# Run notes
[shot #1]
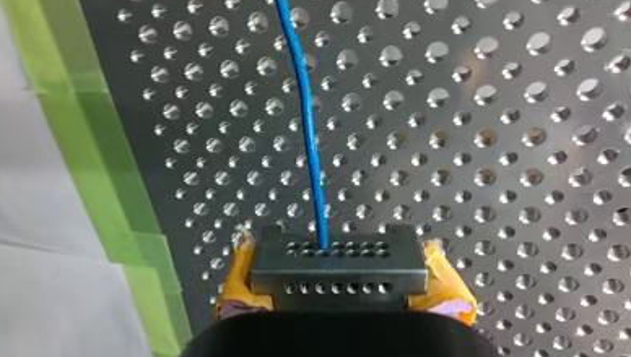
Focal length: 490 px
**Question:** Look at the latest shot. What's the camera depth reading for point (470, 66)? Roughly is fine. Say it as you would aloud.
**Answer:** Twenty-one centimetres.

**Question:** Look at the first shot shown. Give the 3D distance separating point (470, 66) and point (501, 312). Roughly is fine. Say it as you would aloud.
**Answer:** Fourteen centimetres.

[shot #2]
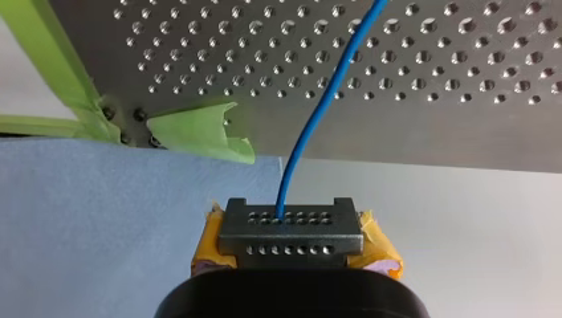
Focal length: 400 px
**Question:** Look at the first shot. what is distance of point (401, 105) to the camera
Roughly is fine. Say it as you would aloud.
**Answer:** Twenty-three centimetres.

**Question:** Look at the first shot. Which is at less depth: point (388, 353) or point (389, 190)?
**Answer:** Point (388, 353).

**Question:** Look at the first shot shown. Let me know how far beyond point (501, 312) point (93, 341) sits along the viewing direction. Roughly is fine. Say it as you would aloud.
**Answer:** Fourteen centimetres.

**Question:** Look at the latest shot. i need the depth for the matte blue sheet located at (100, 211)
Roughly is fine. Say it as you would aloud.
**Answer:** Forty-five centimetres.

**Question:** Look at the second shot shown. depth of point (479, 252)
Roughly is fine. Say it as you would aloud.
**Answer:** Forty-two centimetres.

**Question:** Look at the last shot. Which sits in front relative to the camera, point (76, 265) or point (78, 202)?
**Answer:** Point (78, 202).

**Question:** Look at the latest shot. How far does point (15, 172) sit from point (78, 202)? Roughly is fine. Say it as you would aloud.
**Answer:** Seven centimetres.

